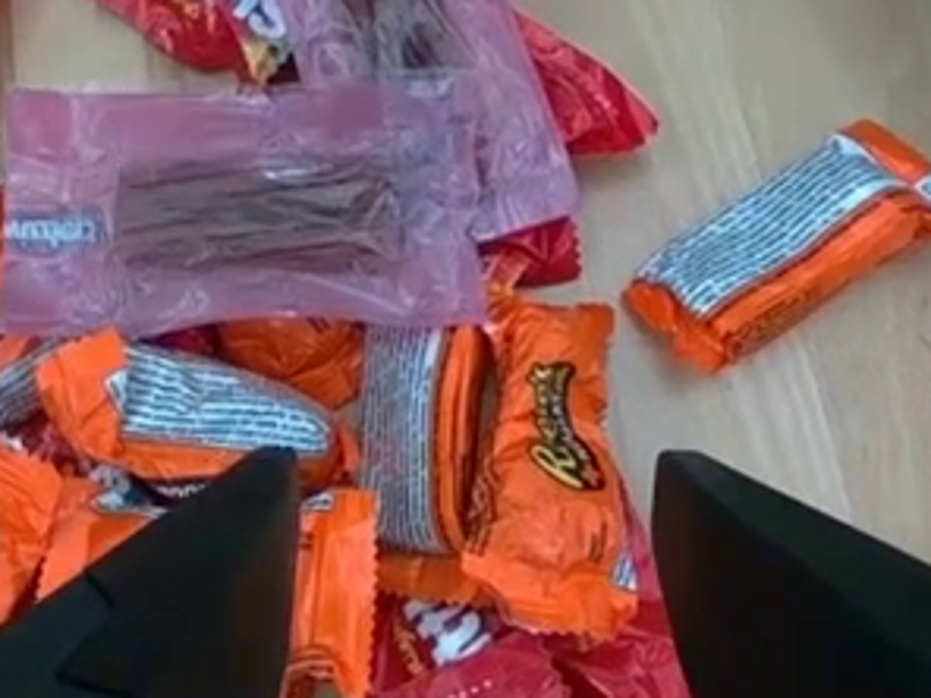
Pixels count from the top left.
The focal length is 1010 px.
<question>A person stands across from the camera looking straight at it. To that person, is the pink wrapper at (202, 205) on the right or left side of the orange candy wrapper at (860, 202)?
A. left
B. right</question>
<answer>B</answer>
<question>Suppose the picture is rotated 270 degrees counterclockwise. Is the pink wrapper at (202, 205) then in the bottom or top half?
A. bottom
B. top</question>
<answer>B</answer>
